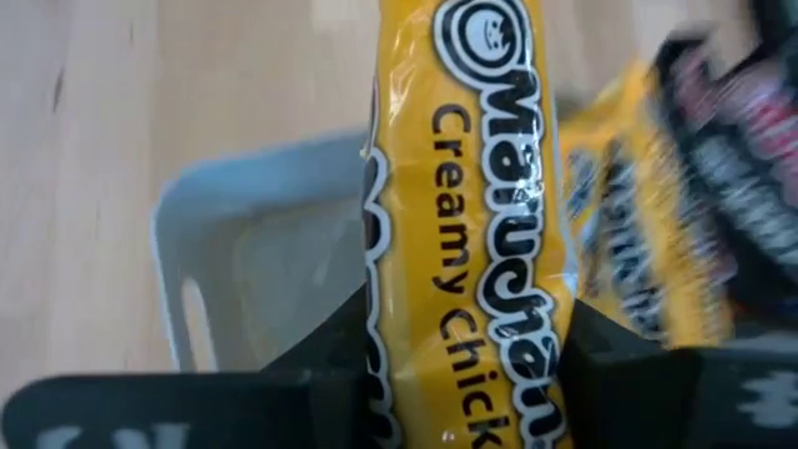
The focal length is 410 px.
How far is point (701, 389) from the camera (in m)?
0.038
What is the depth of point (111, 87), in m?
0.236
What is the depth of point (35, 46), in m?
0.234
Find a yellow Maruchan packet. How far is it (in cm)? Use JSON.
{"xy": [471, 256], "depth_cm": 6.3}
